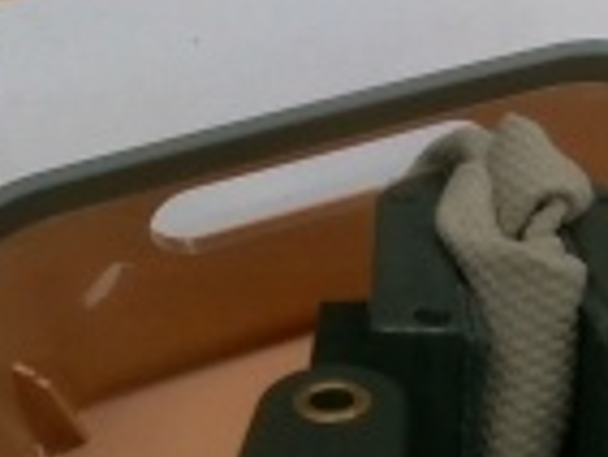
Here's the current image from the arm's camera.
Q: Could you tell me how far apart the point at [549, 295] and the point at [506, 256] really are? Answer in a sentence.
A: distance from the point at [549, 295] to the point at [506, 256] is roughly 0.6 cm
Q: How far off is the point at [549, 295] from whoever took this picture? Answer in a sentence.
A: The z-distance from the camera to the point at [549, 295] is 8.7 cm.
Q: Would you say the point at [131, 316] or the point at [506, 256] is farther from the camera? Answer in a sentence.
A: Given the point at [131, 316] and the point at [506, 256], the farther one from the lens is the point at [131, 316].
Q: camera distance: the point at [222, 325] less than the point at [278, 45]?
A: Yes.
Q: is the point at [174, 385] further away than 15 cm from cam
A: Yes.
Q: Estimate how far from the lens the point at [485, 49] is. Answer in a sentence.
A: The range from the camera to the point at [485, 49] is 33.2 cm.
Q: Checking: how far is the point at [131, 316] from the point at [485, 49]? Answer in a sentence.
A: The point at [131, 316] and the point at [485, 49] are 16.6 cm apart.
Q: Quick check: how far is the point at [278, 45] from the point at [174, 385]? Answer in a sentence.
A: The actual distance between the point at [278, 45] and the point at [174, 385] is close to 13.2 cm.
